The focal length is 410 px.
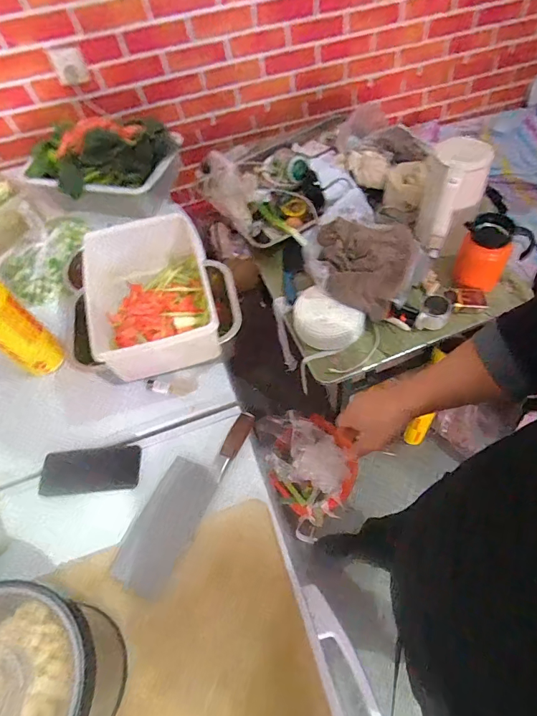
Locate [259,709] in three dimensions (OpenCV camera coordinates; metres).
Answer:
(-0.010, 0.468, 0.504)

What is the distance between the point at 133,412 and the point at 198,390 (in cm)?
12.1

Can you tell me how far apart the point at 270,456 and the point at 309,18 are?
52.42 inches

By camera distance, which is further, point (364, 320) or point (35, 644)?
point (364, 320)

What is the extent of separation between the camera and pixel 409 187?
103.8 centimetres

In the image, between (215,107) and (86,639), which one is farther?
(215,107)

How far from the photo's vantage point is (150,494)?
0.68 meters

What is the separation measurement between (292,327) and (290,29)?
1.00 meters

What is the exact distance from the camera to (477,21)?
142.3cm

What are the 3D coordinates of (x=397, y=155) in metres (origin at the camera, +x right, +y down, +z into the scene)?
(0.345, -0.521, 1.074)

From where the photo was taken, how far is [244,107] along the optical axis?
147.5 cm

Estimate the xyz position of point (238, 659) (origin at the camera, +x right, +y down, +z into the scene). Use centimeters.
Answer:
(-4.0, 42.4, 54.3)

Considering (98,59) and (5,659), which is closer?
(5,659)

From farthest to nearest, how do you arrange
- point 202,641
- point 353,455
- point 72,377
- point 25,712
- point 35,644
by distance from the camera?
point 353,455 > point 72,377 > point 202,641 > point 35,644 > point 25,712

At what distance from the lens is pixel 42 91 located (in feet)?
4.35

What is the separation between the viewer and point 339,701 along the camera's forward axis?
1.648 feet

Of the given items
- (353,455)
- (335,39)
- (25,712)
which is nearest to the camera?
(25,712)

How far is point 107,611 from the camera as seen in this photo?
1.925 feet

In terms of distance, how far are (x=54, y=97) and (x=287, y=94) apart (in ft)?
2.34

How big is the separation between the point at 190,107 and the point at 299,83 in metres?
0.37

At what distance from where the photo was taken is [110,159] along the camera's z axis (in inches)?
39.93

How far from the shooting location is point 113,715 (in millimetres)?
515

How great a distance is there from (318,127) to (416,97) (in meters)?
0.39
